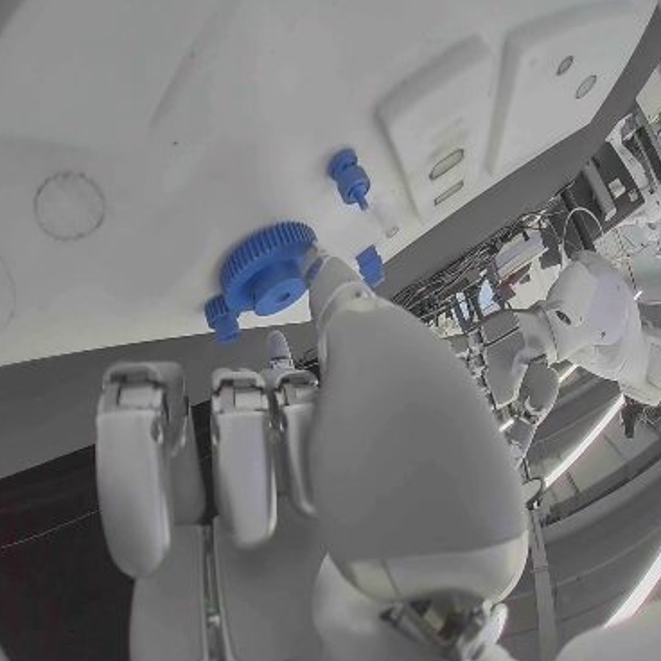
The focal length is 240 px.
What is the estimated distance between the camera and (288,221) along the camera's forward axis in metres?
0.12

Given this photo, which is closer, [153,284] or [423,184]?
[153,284]

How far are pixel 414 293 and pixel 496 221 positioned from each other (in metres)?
0.24

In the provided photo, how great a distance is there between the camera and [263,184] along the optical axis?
0.288 ft

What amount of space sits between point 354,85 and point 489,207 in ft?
0.96

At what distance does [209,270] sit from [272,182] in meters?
0.05

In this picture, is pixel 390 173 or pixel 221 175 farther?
pixel 390 173

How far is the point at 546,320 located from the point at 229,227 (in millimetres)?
307

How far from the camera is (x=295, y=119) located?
0.07 m

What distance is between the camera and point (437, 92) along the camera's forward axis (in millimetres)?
72

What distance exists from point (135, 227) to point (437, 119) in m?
0.12

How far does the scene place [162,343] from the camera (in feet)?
0.49

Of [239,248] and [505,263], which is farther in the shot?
[505,263]

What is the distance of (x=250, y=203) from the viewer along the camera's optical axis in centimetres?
9.3

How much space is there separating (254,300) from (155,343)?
0.08 metres

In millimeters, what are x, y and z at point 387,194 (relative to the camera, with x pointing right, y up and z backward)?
(34, 68, -139)

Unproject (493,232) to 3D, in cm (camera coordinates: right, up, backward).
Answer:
(35.3, 17.5, -44.2)

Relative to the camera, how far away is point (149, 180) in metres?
0.06

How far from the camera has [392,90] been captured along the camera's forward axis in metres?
0.07

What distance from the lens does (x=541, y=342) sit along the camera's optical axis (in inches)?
8.13

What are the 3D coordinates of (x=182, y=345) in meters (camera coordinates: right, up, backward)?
(-0.117, -0.009, -0.171)

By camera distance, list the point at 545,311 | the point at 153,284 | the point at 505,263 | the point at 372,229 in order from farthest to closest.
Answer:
the point at 505,263 → the point at 545,311 → the point at 372,229 → the point at 153,284

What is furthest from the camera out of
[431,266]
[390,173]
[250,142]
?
[431,266]
